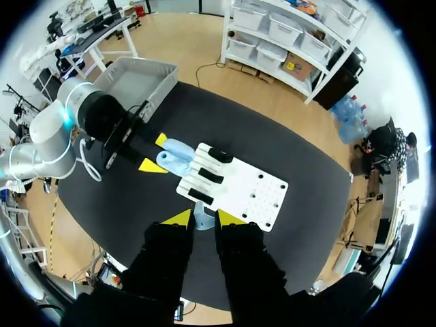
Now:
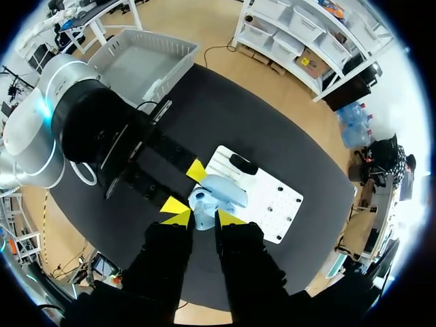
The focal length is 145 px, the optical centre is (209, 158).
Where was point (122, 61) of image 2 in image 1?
[120, 84]
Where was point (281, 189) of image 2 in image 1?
[262, 176]
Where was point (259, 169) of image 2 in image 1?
[235, 158]
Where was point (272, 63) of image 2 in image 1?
[260, 73]
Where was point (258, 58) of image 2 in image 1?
[246, 71]
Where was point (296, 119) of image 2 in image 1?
[289, 123]
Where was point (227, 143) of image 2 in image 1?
[207, 141]
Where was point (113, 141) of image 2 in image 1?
[113, 127]
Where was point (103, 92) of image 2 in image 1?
[108, 96]
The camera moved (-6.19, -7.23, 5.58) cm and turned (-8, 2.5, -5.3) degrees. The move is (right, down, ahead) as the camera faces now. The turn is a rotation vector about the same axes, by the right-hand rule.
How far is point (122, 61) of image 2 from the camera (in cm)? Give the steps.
Match in image 1: (120, 84)
Lens distortion: too large to triangulate
Depth ≈ 35.7 cm
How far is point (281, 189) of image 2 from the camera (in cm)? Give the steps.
Match in image 1: (262, 176)
Lens distortion: too large to triangulate
Depth ≈ 33.9 cm
